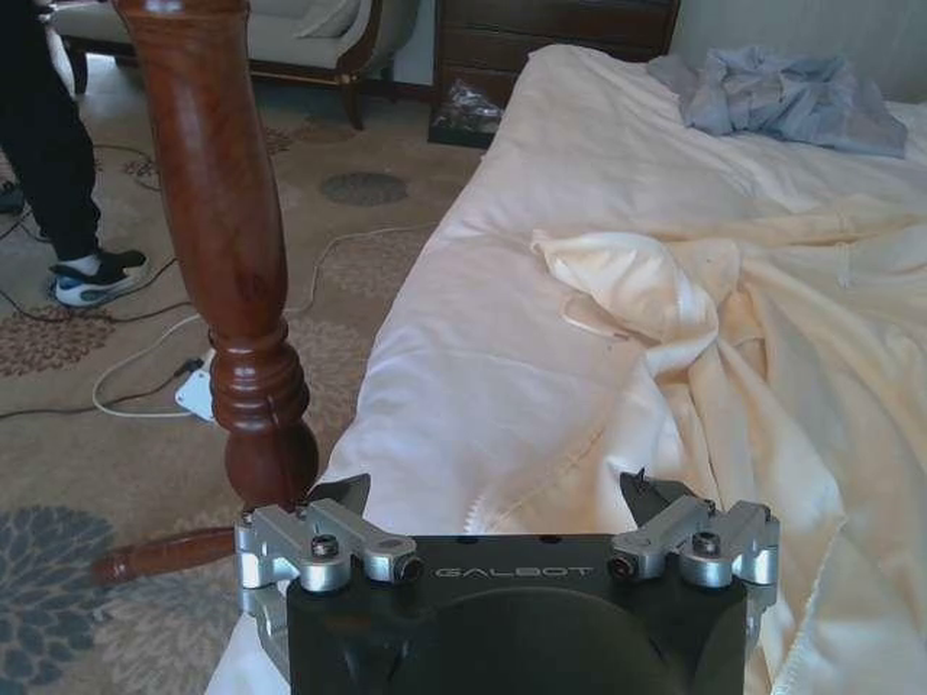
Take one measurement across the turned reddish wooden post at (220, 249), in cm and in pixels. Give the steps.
True size ≈ 8.9 cm
Endpoints: (179, 259), (282, 235)
Apparent size = sqrt((282 - 179)^2 + (259 - 235)^2) = 106 px
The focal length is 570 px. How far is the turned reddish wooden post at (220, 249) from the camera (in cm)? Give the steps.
Distance from the camera = focal length * true size / apparent size = 570 * 8.9 / 106 = 47.9 cm
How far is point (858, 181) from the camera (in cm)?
84.5
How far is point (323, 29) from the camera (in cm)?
270.9
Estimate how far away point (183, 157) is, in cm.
44.2
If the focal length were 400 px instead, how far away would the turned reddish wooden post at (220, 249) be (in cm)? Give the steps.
Distance from the camera = focal length * true size / apparent size = 400 * 8.9 / 106 = 33.6 cm
